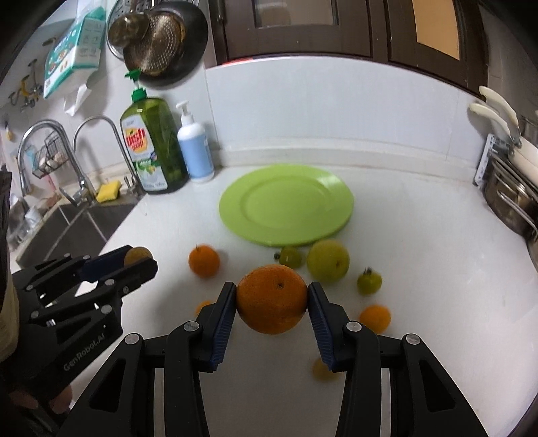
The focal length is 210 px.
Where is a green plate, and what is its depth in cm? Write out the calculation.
Location: (286, 204)
Edges: (219, 205), (353, 205)
Size in the image = 353 - 219 = 134 px
True size ≈ 21.7 cm
Distance from the camera = focal length × true size / size in the image = 210 × 21.7 / 134 = 34.0 cm
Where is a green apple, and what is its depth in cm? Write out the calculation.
Location: (328, 260)
Edges: (306, 261), (349, 261)
Size in the image = 349 - 306 = 43 px
True size ≈ 4.7 cm
Distance from the camera = focal length × true size / size in the image = 210 × 4.7 / 43 = 23.0 cm
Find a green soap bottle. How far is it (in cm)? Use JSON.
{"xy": [148, 126], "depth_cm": 31.5}
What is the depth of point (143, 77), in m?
0.300
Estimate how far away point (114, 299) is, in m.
0.090
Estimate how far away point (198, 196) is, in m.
0.403
